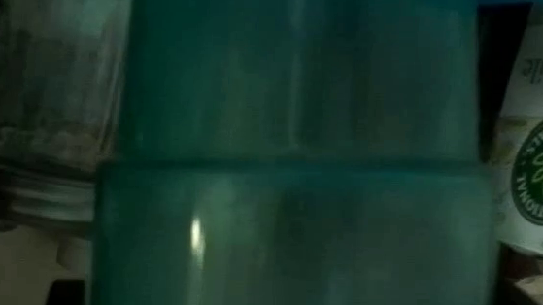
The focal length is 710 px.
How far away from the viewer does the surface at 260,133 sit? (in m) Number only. 0.131
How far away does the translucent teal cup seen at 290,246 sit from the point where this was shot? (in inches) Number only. 5.0
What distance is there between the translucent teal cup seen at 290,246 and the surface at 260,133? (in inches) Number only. 0.8
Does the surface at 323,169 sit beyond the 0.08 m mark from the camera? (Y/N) Y
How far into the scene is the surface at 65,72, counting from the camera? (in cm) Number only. 21.1
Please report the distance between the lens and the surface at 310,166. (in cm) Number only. 12.9
